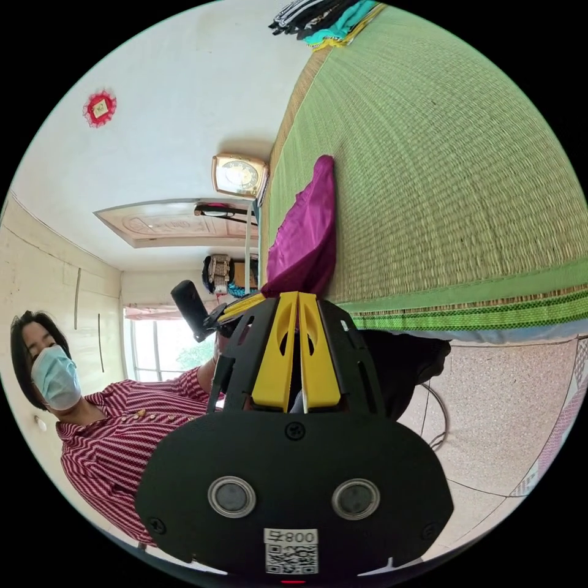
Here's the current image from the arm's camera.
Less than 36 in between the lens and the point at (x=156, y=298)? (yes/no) no
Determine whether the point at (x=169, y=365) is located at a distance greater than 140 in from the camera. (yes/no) no
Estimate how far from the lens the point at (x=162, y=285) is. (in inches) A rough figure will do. approx. 81 in
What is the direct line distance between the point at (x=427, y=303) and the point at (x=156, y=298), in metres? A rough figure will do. approx. 2.82 m
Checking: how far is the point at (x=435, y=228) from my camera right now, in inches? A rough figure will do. approx. 3 in
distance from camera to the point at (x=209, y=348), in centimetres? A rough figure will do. approx. 235 cm
